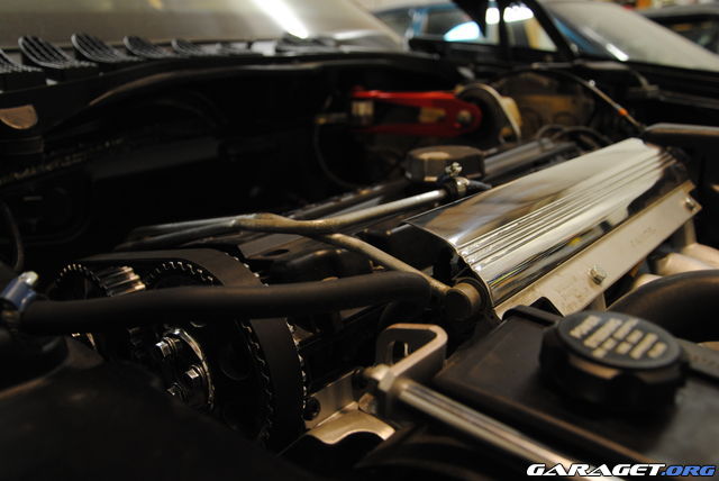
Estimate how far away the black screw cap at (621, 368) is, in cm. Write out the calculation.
Opposite edges: (541, 346), (684, 377)
Physical span: about 7.0 cm
Span in the image = sqrt((684 - 541)^2 + (377 - 346)^2) = 146 px
Focal length: about 660 px
Distance = focal length * physical span / span in the image = 660 * 7.0 / 146 = 31.6 cm
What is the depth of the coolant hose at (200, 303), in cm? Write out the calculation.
Opposite edges: (20, 318), (429, 287)
Physical span: about 21.9 cm
Span in the image = sqrt((429 - 20)^2 + (318 - 287)^2) = 410 px
Distance = focal length * physical span / span in the image = 660 * 21.9 / 410 = 35.3 cm
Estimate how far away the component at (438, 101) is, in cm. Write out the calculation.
Opposite edges: (355, 100), (472, 102)
Physical span: about 16.4 cm
Span in the image = sqrt((472 - 355)^2 + (102 - 100)^2) = 117 px
Distance = focal length * physical span / span in the image = 660 * 16.4 / 117 = 92.5 cm
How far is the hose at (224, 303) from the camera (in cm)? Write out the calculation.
Opposite edges: (20, 318), (430, 285)
Physical span: about 22.0 cm
Span in the image = sqrt((430 - 20)^2 + (318 - 285)^2) = 411 px
Distance = focal length * physical span / span in the image = 660 * 22.0 / 411 = 35.3 cm
